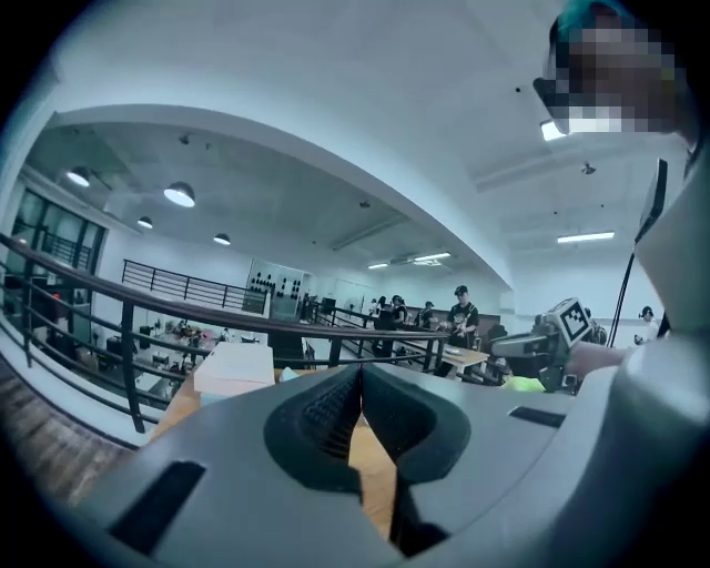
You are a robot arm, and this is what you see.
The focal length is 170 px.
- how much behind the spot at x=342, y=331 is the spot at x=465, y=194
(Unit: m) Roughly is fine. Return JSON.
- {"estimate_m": 1.0}
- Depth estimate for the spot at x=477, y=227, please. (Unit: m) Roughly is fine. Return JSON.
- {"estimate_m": 2.2}
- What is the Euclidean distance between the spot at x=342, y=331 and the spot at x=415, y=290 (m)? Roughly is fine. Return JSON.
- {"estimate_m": 4.9}
